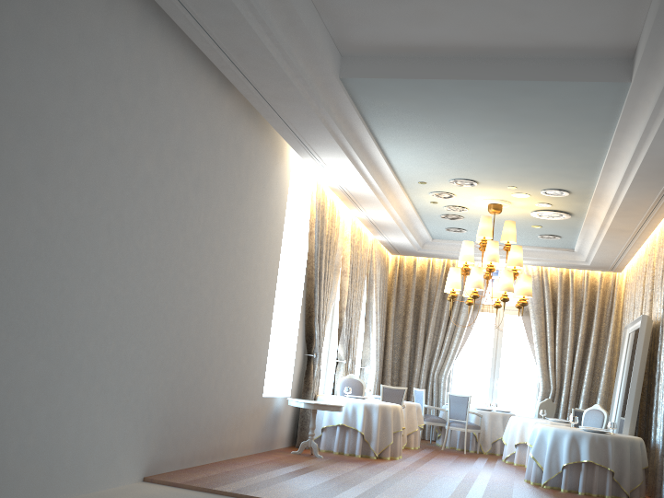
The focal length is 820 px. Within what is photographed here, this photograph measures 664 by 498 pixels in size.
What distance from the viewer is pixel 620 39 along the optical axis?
772 cm

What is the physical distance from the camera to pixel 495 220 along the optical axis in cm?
1513

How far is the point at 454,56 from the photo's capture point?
851cm

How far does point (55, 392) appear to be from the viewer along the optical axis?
6.09 m

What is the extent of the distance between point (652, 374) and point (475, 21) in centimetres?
720

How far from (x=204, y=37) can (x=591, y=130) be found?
4.72 meters

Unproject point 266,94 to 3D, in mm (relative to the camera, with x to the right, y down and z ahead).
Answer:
(-703, -1656, 8762)

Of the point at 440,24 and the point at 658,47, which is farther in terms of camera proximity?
the point at 440,24

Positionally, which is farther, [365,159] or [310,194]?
[310,194]

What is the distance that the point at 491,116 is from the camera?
9498 millimetres

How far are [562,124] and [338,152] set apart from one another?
283 centimetres

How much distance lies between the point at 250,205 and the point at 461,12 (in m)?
3.68

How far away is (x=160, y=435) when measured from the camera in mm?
7973

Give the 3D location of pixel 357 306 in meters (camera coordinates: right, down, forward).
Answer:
(0.49, 1.11, 15.64)

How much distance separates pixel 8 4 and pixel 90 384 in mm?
3021

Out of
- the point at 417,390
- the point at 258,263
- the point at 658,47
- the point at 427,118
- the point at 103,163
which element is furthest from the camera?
the point at 417,390

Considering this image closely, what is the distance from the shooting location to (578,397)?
1770 centimetres

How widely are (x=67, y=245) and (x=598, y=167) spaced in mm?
7484

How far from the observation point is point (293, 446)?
1258cm

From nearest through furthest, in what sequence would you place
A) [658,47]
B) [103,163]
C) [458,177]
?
[103,163] < [658,47] < [458,177]

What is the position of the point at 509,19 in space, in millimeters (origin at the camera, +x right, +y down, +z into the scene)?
(1608, -2080, 7556)

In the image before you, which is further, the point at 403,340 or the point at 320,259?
the point at 403,340

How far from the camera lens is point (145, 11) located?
703 centimetres
